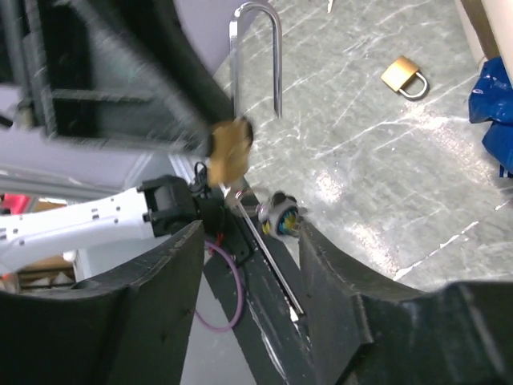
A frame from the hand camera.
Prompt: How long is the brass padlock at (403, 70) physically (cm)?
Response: 6.0 cm

